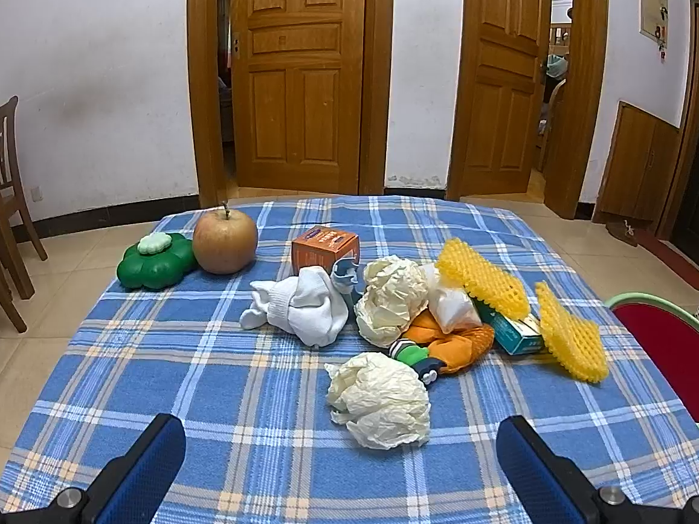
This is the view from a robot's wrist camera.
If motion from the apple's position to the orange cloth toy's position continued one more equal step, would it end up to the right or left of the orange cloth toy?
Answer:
right
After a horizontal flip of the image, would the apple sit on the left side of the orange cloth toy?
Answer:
no
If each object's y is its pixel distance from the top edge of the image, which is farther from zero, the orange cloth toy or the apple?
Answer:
the orange cloth toy
